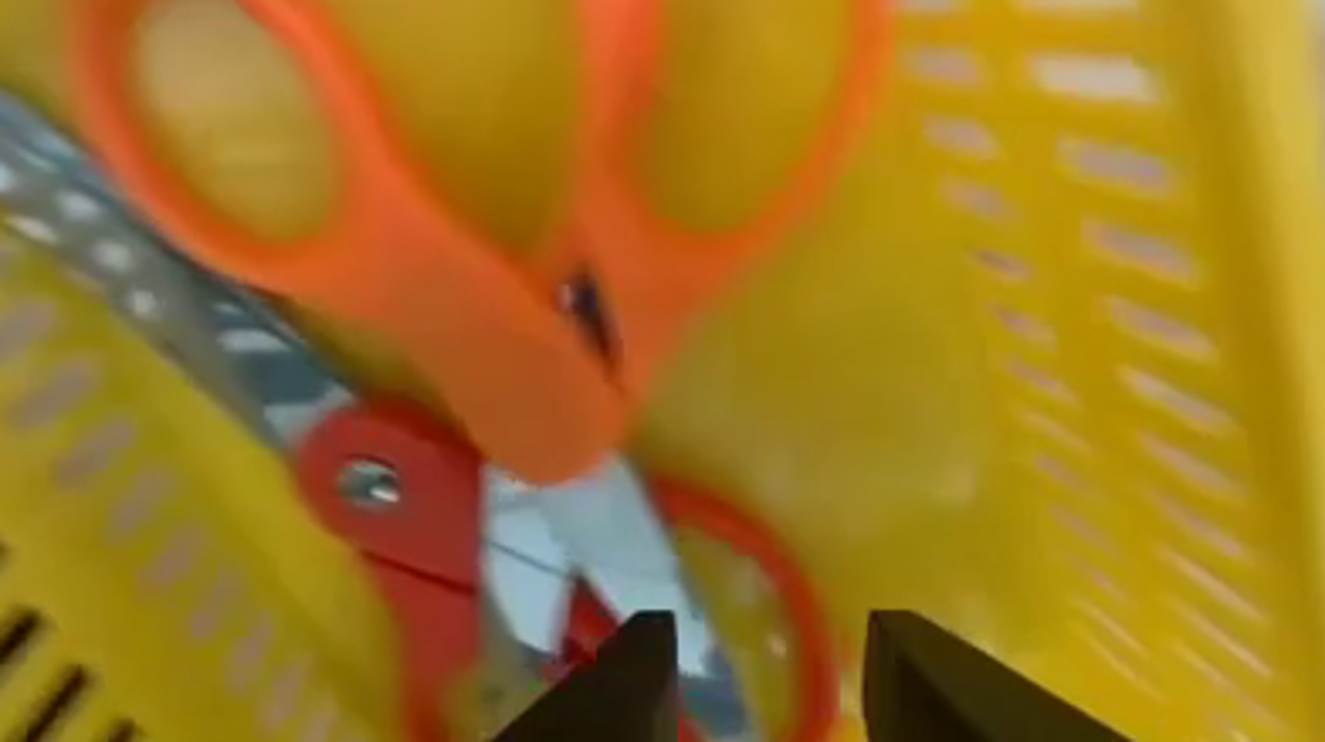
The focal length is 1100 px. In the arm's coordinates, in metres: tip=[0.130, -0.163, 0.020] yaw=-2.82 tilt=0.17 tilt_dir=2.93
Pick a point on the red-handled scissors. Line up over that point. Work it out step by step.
Red-handled scissors: pixel (425, 581)
Where the gripper would land: (732, 526)
Gap right in the picture ≈ -0.037 m
Gap up in the picture ≈ -0.004 m
Picture right, in the arm's axes = (cos(yaw), sin(yaw)) = (cos(-2.82), sin(-2.82)) = (-0.949, -0.316)
Picture up, in the arm's axes = (-sin(yaw), cos(yaw)) = (0.316, -0.949)
Move = gap right · picture right + gap up · picture up = -0.037 · (-0.949, -0.316) + (-0.004) · (0.316, -0.949) = (0.034, 0.015) m
New position = tip + move = (0.130, -0.163) + (0.034, 0.015) = (0.164, -0.148) m
Length of the move = √(0.034² + 0.015²) = 0.037 m
Lined up before the move (within 0.02 m)? 0.037 ≥ 0.02, so no
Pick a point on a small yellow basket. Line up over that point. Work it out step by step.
Small yellow basket: pixel (1191, 364)
Where the gripper would land: (732, 526)
Gap right in the picture ≈ 0.030 m
Gap up in the picture ≈ 0.033 m
Picture right, in the arm's axes = (cos(yaw), sin(yaw)) = (cos(-2.82), sin(-2.82)) = (-0.949, -0.316)
Picture up, in the arm's axes = (-sin(yaw), cos(yaw)) = (0.316, -0.949)
Move = gap right · picture right + gap up · picture up = 0.030 · (-0.949, -0.316) + 0.033 · (0.316, -0.949) = (-0.018, -0.041) m
New position = tip + move = (0.130, -0.163) + (-0.018, -0.041) = (0.112, -0.204) m
Length of the move = √((-0.018)² + (-0.041)²) = 0.045 m
Lined up before the move (within 0.02 m)? 0.045 ≥ 0.02, so no
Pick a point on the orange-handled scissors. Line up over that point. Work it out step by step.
Orange-handled scissors: pixel (449, 286)
Where the gripper would land: (732, 526)
Gap right in the picture ≈ -0.031 m
Gap up in the picture ≈ 0.034 m
Picture right, in the arm's axes = (cos(yaw), sin(yaw)) = (cos(-2.82), sin(-2.82)) = (-0.949, -0.316)
Picture up, in the arm's axes = (-sin(yaw), cos(yaw)) = (0.316, -0.949)
Move = gap right · picture right + gap up · picture up = -0.031 · (-0.949, -0.316) + 0.034 · (0.316, -0.949) = (0.040, -0.022) m
New position = tip + move = (0.130, -0.163) + (0.040, -0.022) = (0.170, -0.185) m
Length of the move = √(0.040² + (-0.022)²) = 0.046 m
Lined up before the move (within 0.02 m)? 0.046 ≥ 0.02, so no
